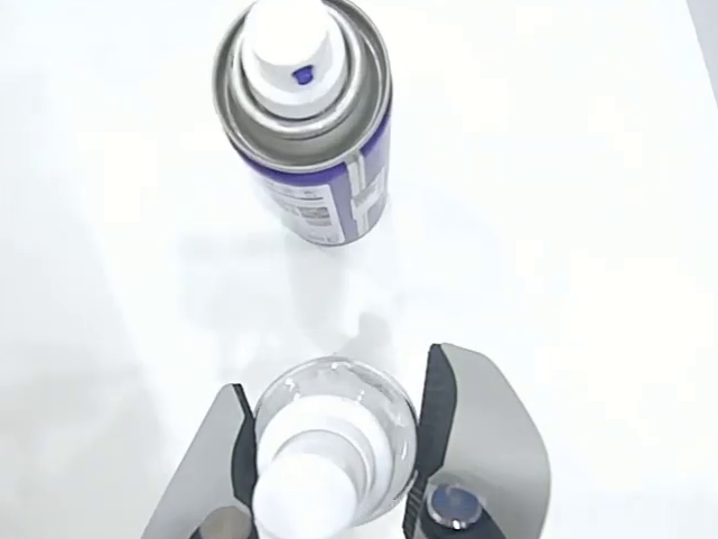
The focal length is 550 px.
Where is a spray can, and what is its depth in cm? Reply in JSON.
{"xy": [300, 71], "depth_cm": 10.7}
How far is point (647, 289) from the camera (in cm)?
21.1
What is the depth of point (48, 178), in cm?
22.4
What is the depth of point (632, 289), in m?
0.21
